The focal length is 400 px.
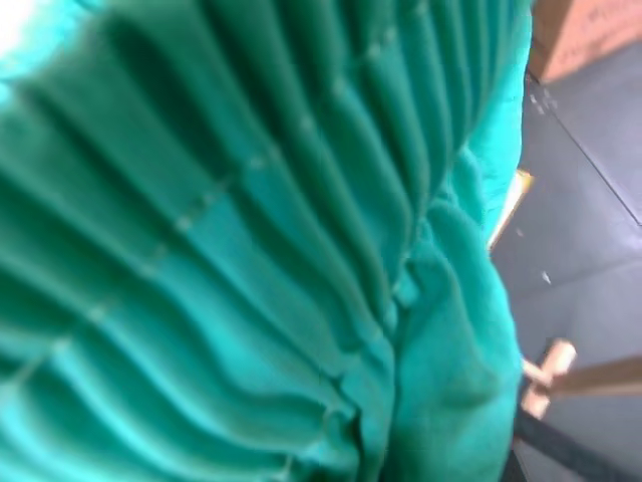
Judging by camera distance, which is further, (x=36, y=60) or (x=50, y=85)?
(x=36, y=60)

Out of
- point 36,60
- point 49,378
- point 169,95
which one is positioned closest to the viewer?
point 169,95

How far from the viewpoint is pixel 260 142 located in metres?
0.078

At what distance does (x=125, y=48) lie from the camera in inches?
2.52

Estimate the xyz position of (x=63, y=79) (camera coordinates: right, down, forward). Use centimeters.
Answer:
(-4.5, -2.9, 7.0)

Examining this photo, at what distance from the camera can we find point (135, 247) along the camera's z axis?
0.085m

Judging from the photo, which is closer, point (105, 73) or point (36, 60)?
point (105, 73)

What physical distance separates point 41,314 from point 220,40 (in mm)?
64

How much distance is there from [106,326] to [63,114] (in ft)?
0.144

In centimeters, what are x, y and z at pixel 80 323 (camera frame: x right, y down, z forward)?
(-5.0, 1.8, 8.4)

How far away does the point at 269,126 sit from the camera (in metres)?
0.073

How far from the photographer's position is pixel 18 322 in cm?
7.3

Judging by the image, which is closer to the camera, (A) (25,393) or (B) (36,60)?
(A) (25,393)

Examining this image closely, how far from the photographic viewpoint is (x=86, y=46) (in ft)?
0.235

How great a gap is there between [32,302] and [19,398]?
0.018 metres

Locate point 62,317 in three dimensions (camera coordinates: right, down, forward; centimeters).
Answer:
(-5.3, 1.6, 8.2)

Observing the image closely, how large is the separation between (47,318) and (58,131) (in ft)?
0.124

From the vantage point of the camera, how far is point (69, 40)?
0.075 m

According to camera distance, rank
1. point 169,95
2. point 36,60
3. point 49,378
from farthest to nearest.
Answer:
point 36,60 > point 49,378 > point 169,95

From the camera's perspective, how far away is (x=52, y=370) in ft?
0.270

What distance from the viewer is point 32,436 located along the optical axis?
8.0cm

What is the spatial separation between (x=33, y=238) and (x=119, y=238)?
1.5 cm
